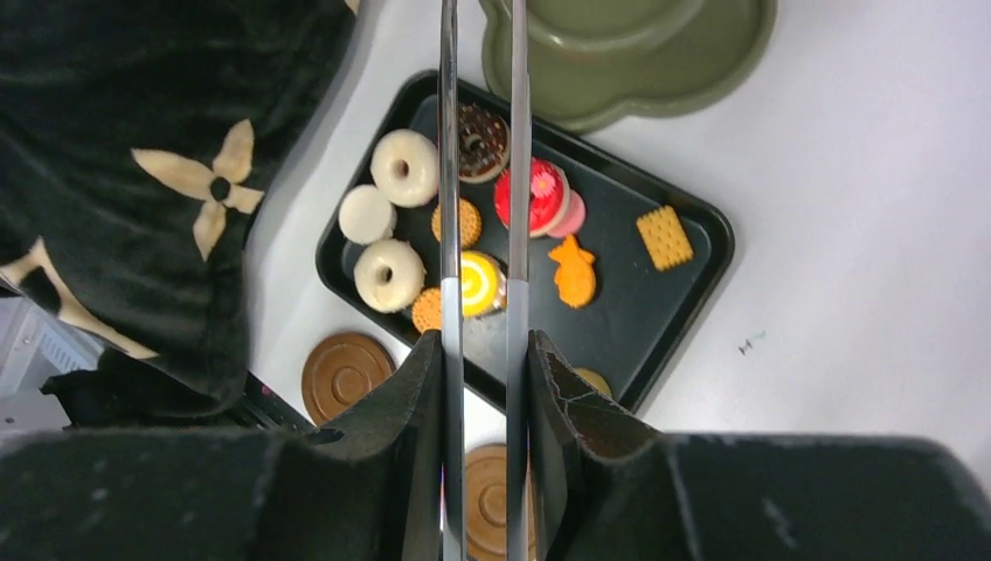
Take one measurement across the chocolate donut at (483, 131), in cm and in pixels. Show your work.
True size ≈ 6.5 cm
Opposite edges: (484, 109), (484, 181)
Size in the image = 181 - 109 = 72 px
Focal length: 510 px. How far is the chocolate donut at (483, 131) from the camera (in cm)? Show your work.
Depth = focal length * true size / size in the image = 510 * 6.5 / 72 = 46.0 cm
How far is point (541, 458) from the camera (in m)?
0.094
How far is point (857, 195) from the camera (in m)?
0.392
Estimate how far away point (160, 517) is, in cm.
3.1
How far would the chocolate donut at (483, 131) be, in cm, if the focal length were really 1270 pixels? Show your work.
Depth = focal length * true size / size in the image = 1270 * 6.5 / 72 = 114.7 cm
